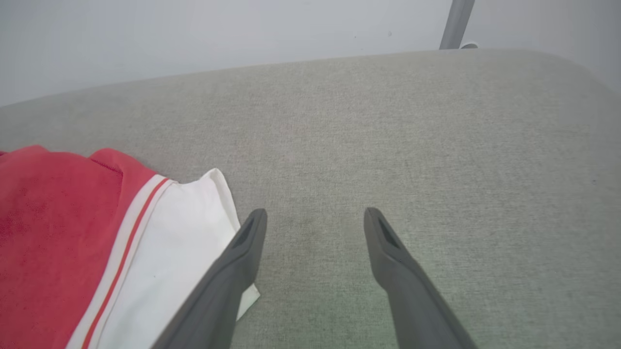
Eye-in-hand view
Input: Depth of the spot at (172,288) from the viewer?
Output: Close to 16.7 centimeters.
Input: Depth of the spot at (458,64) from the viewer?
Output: Close to 30.2 centimeters.
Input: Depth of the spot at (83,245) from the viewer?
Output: Close to 17.3 centimeters.
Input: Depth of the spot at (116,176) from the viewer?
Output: Close to 20.1 centimeters.
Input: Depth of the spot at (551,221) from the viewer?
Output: Close to 16.8 centimeters.
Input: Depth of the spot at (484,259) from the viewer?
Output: Close to 15.9 centimeters.
